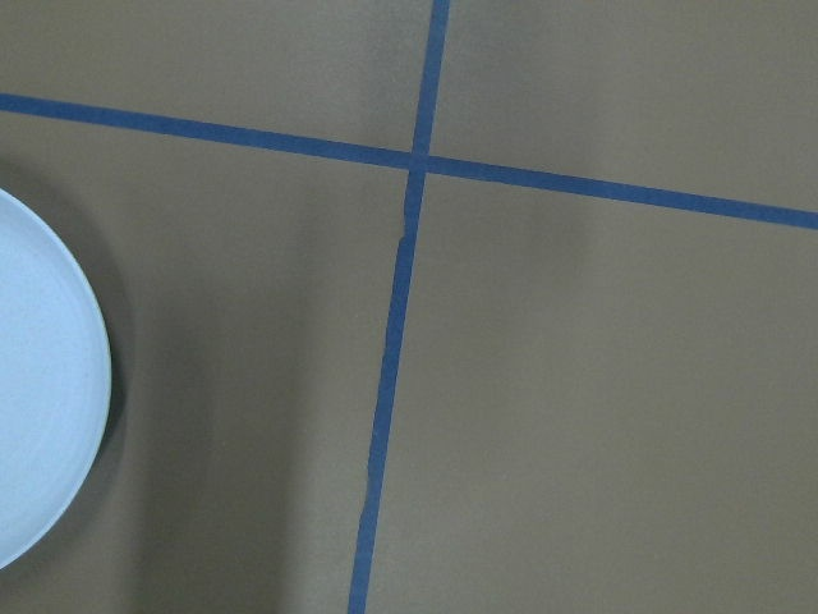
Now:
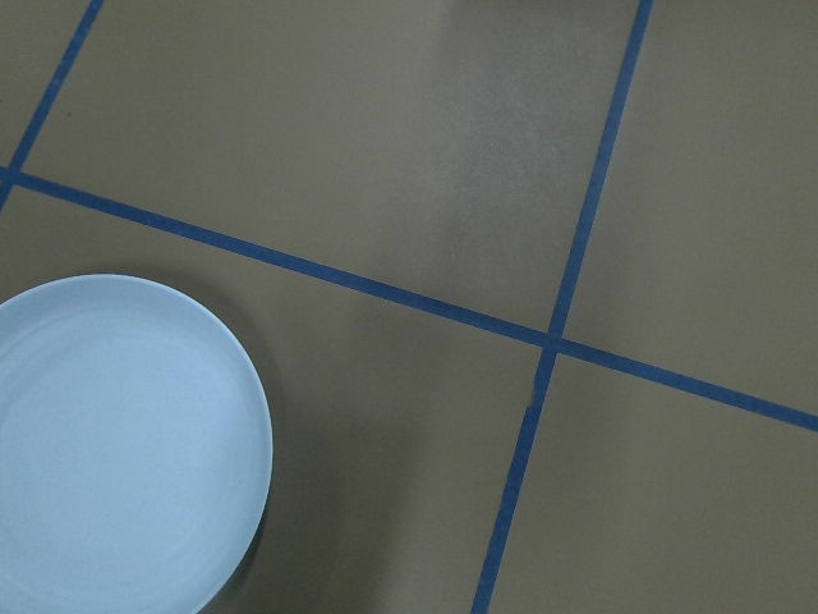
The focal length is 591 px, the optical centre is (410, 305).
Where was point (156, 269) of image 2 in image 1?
out of view
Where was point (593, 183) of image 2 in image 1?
out of view
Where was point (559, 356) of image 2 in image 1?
[427, 176]
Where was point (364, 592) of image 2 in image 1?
[252, 464]
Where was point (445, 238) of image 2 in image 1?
[276, 57]
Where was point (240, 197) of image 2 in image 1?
[16, 44]
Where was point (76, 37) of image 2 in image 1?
out of view
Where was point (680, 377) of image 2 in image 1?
[564, 179]
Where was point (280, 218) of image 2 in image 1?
[70, 62]
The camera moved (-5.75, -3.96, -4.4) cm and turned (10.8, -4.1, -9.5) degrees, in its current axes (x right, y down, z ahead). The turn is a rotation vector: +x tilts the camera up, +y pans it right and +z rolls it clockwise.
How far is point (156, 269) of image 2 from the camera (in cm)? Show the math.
Match in image 1: out of view, so can't triangulate
Depth ≈ 41.0 cm
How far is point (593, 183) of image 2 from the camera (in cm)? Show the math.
Match in image 1: out of view, so can't triangulate
Depth ≈ 42.5 cm
